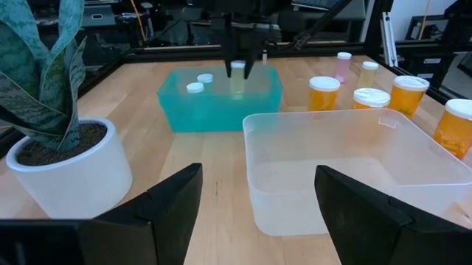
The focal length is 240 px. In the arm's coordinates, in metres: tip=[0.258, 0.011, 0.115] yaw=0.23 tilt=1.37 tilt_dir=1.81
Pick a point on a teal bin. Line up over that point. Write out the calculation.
Teal bin: pixel (221, 114)
Going straight down, the gripper lands: below the picture
Gap right in the picture ≈ -0.040 m
Gap up in the picture ≈ 0.249 m
Picture right, in the arm's axes = (cos(yaw), sin(yaw)) = (cos(0.23), sin(0.23)) = (0.974, 0.228)
Picture up, in the arm's axes = (-sin(yaw), cos(yaw)) = (-0.228, 0.974)
Move = gap right × picture right + gap up × picture up = -0.040 × (0.974, 0.228) + 0.249 × (-0.228, 0.974) = (-0.096, 0.233) m
Target = tip + move = (0.258, 0.011) + (-0.096, 0.233) = (0.162, 0.244) m
Distance to move = √((-0.096)² + 0.233²) = 0.252 m
Lined up before the move (within 0.02 m)? 0.252 ≥ 0.02, so no
